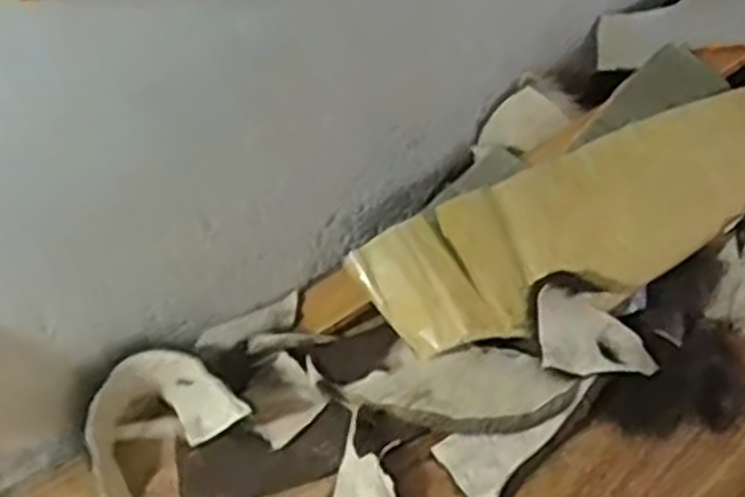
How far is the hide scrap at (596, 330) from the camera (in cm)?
67.0
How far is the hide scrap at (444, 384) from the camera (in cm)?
67.0
